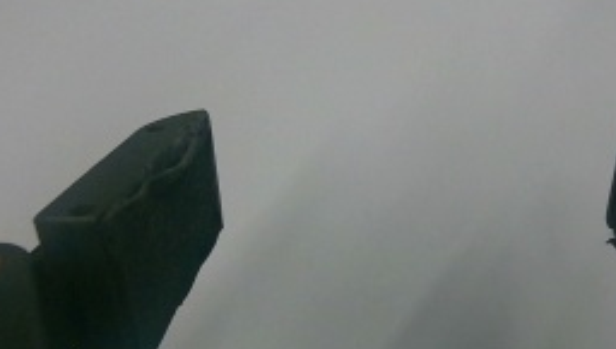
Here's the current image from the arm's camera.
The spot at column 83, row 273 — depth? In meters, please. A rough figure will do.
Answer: About 0.08 meters
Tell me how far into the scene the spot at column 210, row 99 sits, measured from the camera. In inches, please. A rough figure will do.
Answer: About 8 inches
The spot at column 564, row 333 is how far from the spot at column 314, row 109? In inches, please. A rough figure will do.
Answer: About 4 inches
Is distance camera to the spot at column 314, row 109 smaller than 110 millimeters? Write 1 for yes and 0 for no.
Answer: 0
